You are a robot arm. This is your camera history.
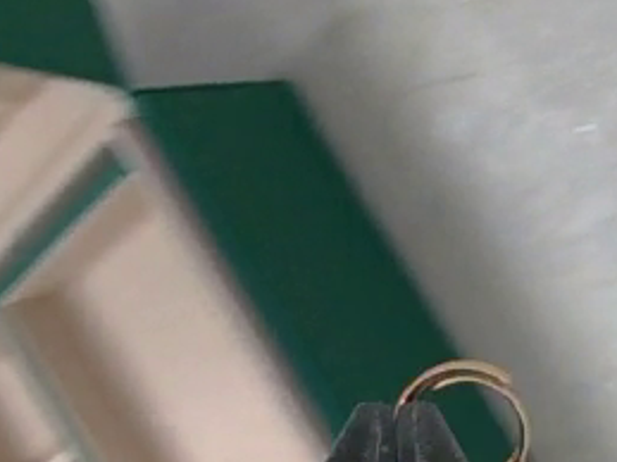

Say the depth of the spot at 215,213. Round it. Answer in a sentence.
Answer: I'd estimate 0.22 m.
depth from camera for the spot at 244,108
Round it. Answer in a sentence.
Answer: That's 0.25 m.
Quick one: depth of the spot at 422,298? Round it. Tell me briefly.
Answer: About 0.26 m.
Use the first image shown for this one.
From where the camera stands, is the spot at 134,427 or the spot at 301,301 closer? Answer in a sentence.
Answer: The spot at 301,301 is the nearer one.
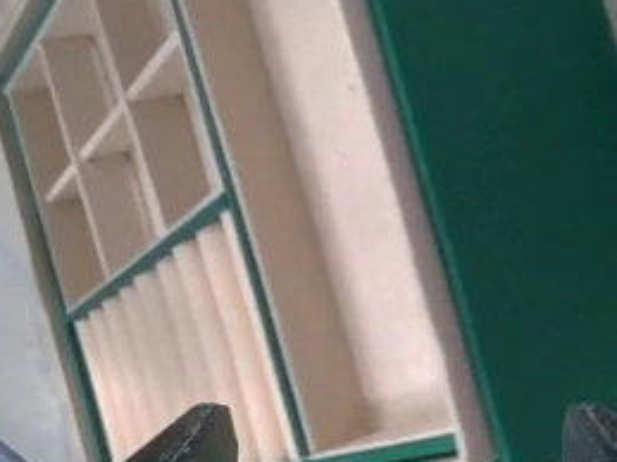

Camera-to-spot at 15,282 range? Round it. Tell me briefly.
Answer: Approximately 0.64 m.
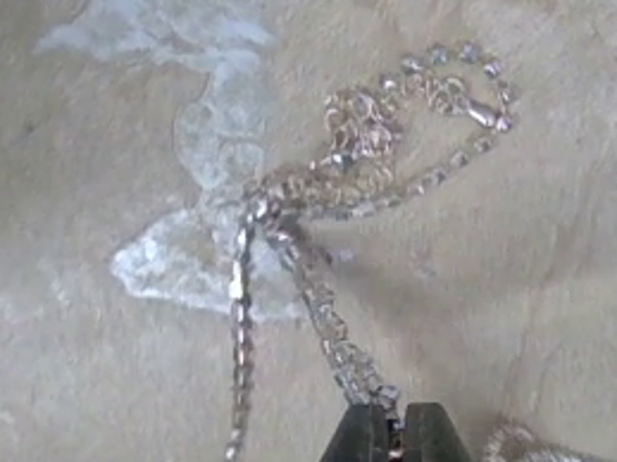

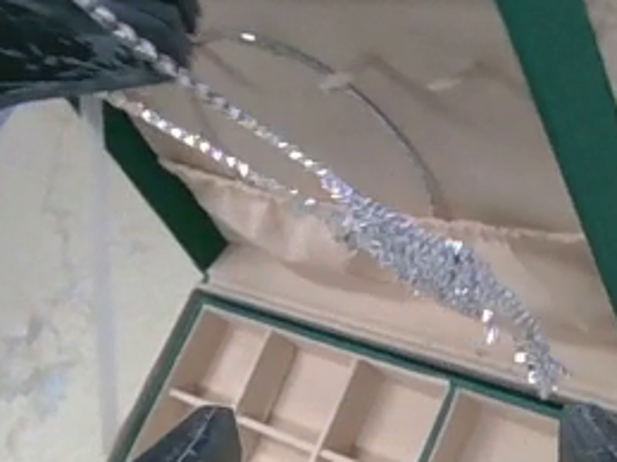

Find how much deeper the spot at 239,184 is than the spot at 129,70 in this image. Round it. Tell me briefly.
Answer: Just about 0.25 m.
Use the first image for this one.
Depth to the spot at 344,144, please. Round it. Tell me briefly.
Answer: Close to 0.27 m.
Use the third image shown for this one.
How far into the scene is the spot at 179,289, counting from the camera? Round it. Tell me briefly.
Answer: 0.17 m or so.
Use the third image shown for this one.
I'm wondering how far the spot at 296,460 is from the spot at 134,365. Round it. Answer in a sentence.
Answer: It comes to 0.03 m.
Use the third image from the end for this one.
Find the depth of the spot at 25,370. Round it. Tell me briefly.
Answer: Close to 0.66 m.
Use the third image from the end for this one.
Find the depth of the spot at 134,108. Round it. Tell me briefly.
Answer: Estimated at 0.29 m.
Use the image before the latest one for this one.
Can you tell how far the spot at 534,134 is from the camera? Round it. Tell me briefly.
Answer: Approximately 0.15 m.
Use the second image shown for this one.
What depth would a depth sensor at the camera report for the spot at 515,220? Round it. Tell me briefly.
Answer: Around 0.19 m.
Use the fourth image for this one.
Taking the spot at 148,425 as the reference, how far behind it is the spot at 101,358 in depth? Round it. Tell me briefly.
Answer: Looks like 0.12 m.
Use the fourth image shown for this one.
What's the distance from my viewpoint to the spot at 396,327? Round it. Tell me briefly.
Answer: Around 0.40 m.
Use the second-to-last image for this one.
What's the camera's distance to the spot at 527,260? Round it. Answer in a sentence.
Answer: The camera is 0.16 m from the spot at 527,260.
